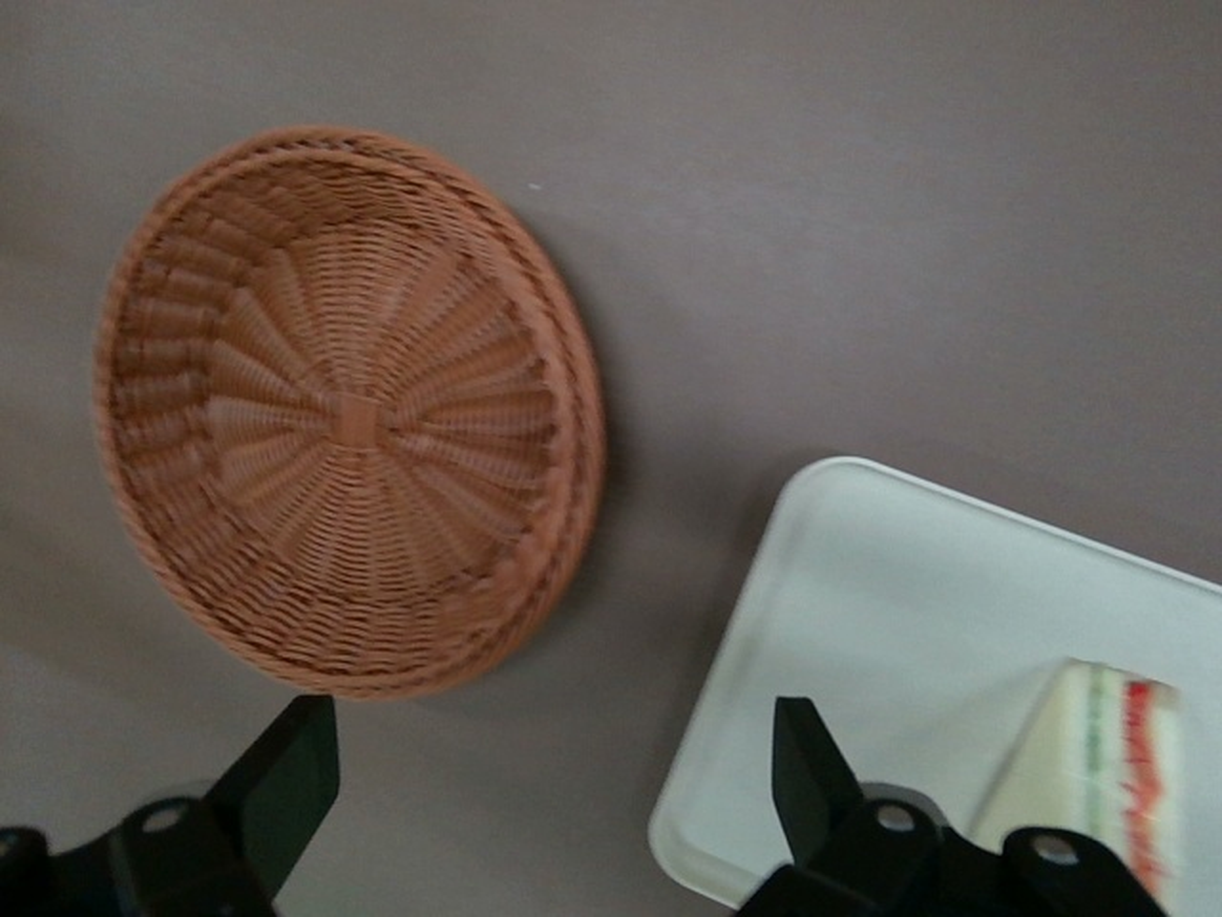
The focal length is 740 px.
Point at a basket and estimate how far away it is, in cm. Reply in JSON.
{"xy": [344, 411], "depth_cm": 41.8}
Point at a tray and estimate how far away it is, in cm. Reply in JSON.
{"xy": [919, 629], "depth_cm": 37.9}
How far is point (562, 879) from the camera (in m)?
0.453
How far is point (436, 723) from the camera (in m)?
0.454
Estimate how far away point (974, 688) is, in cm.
37.8
